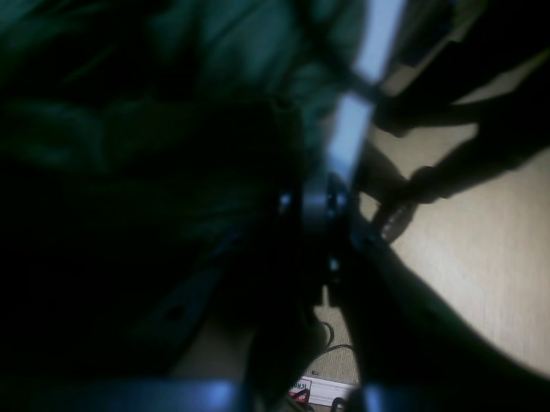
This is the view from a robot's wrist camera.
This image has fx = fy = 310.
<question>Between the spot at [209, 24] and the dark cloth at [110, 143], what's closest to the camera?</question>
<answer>dark cloth at [110, 143]</answer>
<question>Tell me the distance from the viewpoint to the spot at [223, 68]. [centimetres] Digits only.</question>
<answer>19.7</answer>
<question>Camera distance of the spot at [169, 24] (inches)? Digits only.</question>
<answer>7.3</answer>
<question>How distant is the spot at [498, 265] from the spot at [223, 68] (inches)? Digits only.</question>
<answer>57.8</answer>
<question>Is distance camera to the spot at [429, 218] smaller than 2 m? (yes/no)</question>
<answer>Yes</answer>
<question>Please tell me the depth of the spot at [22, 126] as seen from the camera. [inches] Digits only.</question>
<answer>5.9</answer>
